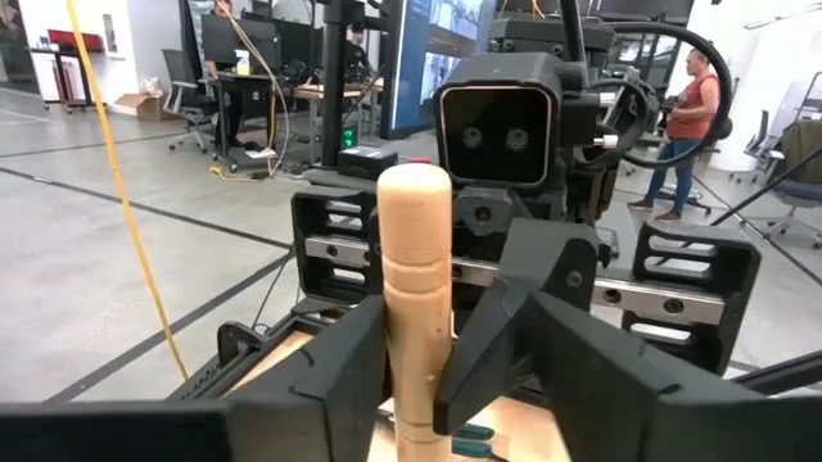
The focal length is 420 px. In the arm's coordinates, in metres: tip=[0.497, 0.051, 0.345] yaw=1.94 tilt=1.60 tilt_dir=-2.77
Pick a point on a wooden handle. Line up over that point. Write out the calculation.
Wooden handle: pixel (415, 184)
Going straight down, the gripper lands at: (449, 330)
Gap right in the image ≈ -0.013 m
Gap up in the image ≈ -0.012 m (measured parallel to the ground, though from here the point appears above the landing spot)
Image right, in the arm's axes = (cos(yaw), sin(yaw)) = (cos(1.94), sin(1.94)) = (-0.361, 0.933)
Image up, in the arm's axes = (-sin(yaw), cos(yaw)) = (-0.933, -0.361)
Move = gap right · image right + gap up · image up = -0.013 · (-0.361, 0.933) + (-0.012) · (-0.933, -0.361) = (0.016, -0.008) m
Target = tip + move = (0.497, 0.051) + (0.016, -0.008) = (0.513, 0.043) m
Distance to move = √(0.016² + (-0.008)²) = 0.018 m
Lined up to begin with (within 0.02 m)? 0.018 < 0.02, so yes
